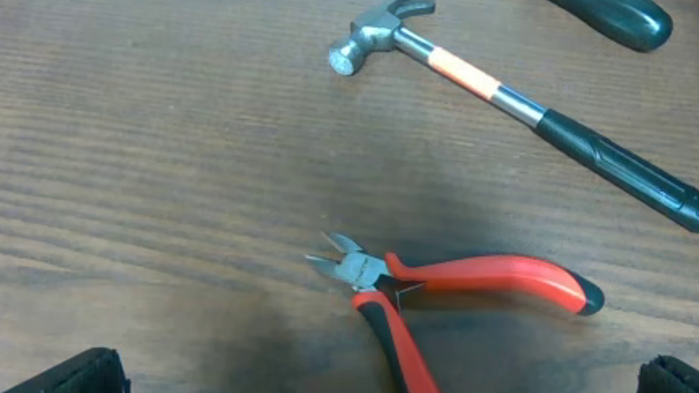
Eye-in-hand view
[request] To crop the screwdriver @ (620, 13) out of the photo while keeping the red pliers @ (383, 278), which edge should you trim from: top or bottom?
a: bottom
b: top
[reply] b
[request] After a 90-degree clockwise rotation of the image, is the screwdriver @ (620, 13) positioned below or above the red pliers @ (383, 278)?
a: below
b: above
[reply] a
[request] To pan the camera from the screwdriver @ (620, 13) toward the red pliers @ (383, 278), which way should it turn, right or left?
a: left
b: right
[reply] a
